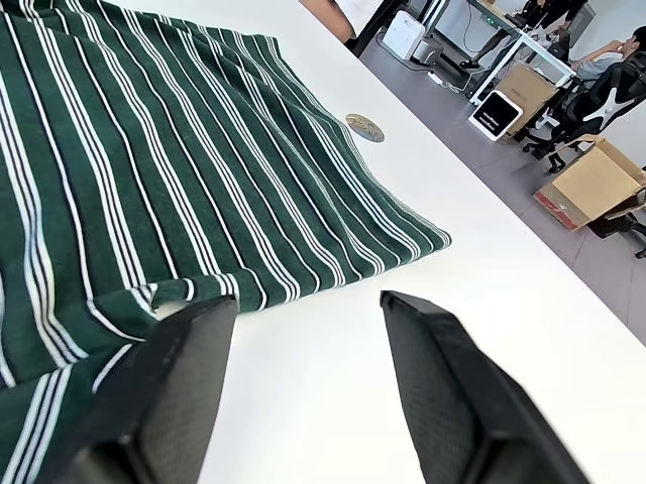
Query: is there a small grey round disc here
Return JSON.
Result: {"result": true}
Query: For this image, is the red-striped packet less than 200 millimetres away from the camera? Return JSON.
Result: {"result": null}
